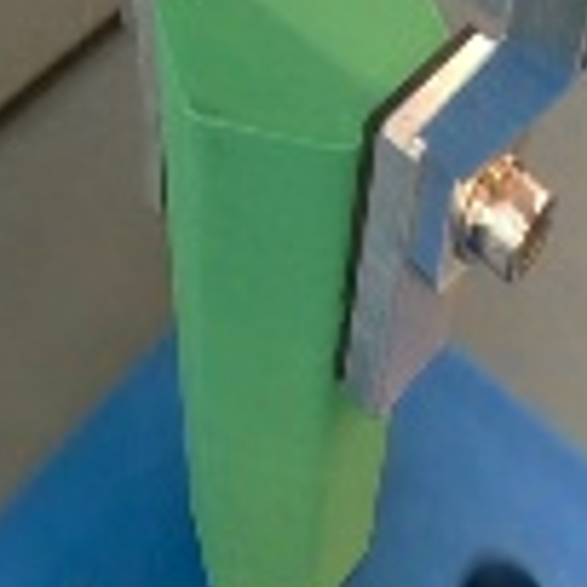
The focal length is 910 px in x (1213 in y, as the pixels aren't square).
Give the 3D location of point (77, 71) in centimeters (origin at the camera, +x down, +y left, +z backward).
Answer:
(-6.4, 8.4, -35.5)

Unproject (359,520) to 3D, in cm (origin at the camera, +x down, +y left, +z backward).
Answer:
(3.5, -1.3, -18.2)

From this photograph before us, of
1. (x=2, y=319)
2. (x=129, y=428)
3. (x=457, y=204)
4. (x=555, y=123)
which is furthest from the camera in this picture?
(x=555, y=123)

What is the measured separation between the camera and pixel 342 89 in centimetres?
12.1

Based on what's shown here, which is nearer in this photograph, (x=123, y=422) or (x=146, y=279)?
(x=123, y=422)

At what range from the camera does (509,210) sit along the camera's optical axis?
0.367 feet

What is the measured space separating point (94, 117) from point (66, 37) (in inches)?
1.21

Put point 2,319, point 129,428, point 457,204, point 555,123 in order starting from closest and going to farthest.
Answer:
point 457,204 → point 129,428 → point 2,319 → point 555,123

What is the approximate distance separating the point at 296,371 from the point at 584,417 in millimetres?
160

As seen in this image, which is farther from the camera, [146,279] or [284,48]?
[146,279]

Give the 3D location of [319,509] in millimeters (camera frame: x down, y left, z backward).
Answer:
(30, -5, -163)

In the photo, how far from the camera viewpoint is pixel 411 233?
0.12 m

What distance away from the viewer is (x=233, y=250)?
13.0cm

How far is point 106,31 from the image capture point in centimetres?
36.8

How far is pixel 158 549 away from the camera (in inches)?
7.71

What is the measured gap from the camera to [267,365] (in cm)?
14.3

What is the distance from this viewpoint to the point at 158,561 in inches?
7.66

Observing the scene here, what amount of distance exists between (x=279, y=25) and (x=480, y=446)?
109 mm

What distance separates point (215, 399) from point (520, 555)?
0.270 feet

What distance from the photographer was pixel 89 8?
0.36 metres

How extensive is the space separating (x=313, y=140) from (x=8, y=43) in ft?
0.84

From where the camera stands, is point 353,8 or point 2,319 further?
point 2,319
